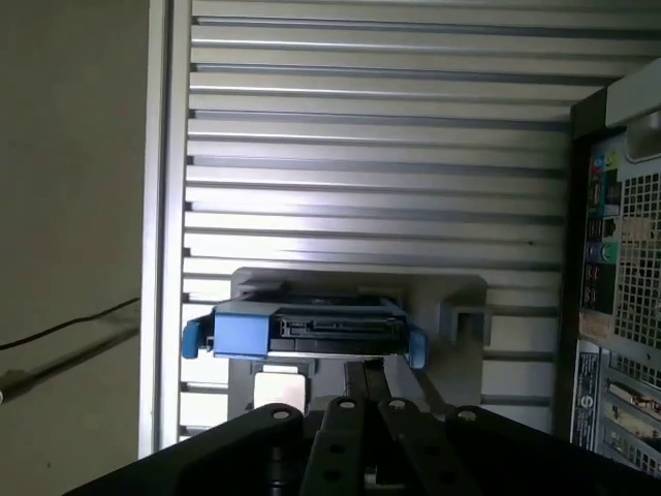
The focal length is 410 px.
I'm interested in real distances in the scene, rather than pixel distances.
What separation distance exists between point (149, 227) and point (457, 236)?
26.6 cm

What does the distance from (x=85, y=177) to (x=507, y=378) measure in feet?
4.101

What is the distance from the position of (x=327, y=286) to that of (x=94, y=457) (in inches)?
49.22

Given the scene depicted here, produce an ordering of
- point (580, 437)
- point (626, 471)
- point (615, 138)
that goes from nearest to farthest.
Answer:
point (626, 471) < point (615, 138) < point (580, 437)

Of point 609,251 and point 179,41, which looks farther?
point 179,41

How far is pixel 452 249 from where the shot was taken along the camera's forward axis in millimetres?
346

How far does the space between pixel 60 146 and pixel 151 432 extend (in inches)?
44.90

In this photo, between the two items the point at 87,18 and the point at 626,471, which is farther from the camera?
the point at 87,18

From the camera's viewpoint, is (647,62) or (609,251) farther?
(647,62)

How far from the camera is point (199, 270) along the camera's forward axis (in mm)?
352

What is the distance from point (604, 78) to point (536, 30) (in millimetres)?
70

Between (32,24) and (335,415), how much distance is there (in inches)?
61.01

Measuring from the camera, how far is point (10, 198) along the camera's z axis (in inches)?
46.51

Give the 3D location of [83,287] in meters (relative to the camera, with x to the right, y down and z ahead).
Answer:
(-0.734, 0.110, 1.181)

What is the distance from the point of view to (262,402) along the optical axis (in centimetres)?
33.1

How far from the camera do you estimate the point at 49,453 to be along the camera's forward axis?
1.192 m

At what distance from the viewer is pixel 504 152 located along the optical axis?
34.3 centimetres

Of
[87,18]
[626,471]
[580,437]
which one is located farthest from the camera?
[87,18]

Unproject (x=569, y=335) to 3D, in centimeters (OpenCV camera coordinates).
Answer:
(19.7, 7.0, 33.3)

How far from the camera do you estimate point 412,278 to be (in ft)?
1.128

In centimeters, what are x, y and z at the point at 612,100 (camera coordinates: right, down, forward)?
(19.4, -10.4, 27.7)

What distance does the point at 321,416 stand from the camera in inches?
4.29

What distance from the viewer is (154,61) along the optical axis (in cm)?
34.6
